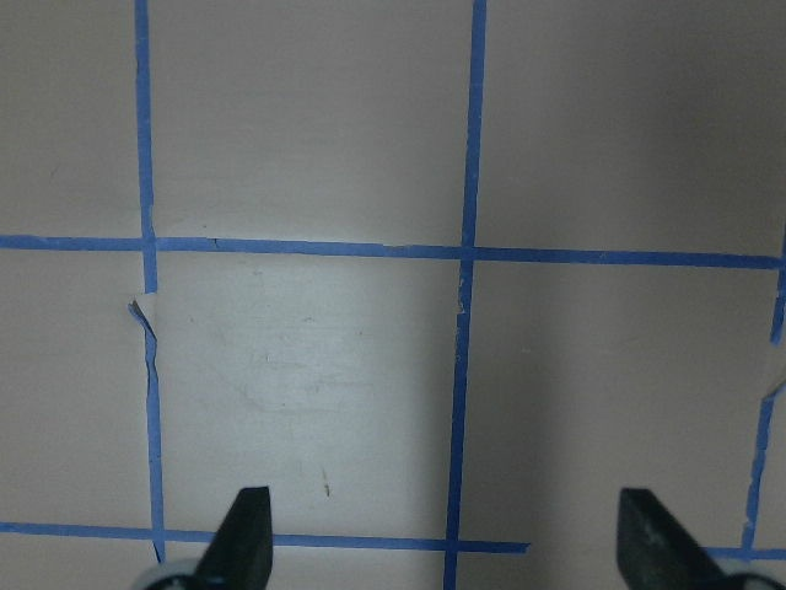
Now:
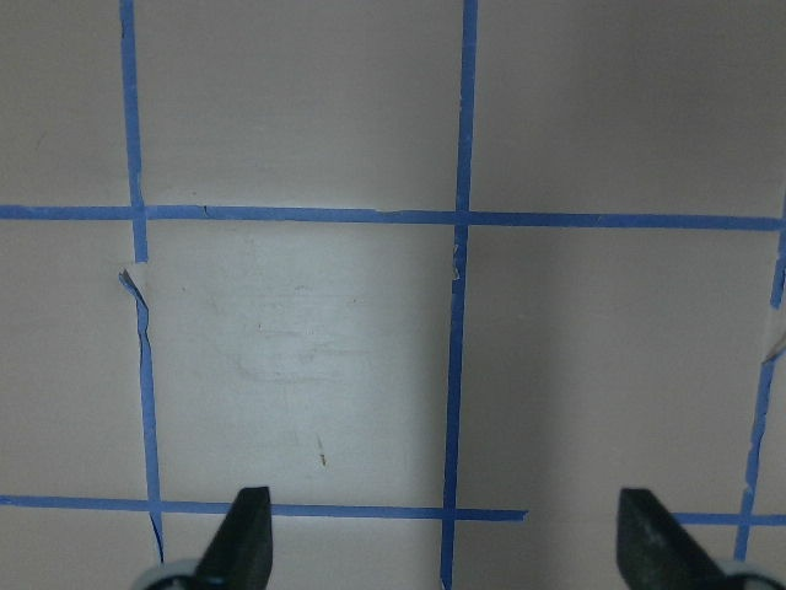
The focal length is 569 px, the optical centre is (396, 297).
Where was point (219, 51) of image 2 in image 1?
[232, 88]
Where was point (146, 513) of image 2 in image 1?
[149, 541]
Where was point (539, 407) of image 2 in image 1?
[542, 440]
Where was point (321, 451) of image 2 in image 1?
[325, 482]
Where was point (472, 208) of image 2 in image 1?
[477, 244]
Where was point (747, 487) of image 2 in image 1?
[747, 521]
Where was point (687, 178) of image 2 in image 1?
[688, 218]
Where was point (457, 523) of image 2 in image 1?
[460, 554]
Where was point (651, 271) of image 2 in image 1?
[653, 307]
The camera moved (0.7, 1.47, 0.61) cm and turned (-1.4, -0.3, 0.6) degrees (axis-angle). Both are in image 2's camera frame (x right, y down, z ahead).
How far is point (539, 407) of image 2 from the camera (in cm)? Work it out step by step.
Match in image 1: (542, 440)
Lens distortion: small
With the camera's turn undone = (542, 440) rotated by (1.4, 0.3, -0.6) degrees = (546, 424)
Shift in y = 424 - 407 = 17 px
Pixels from centre = 424 - 297 = 127 px
Depth = (focal length × move down - pixels from centre × move ahead) / shift = (569 × 1.47 - 127 × 0.61) / 17 = (836.43 - 77.47) / 17 = 758.96 / 17 = 44.6 cm
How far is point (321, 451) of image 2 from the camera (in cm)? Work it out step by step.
Match in image 1: (325, 482)
Lens distortion: small
With the camera's turn undone = (325, 482) rotated by (1.4, 0.3, -0.6) degrees = (330, 467)
Shift in y = 467 - 451 = 16 px
Pixels from centre = 467 - 297 = 170 px
Depth = (focal length × move down - pixels from centre × move ahead) / shift = (569 × 1.47 - 170 × 0.61) / 16 = (836.43 - 103.7) / 16 = 732.73 / 16 = 45.8 cm
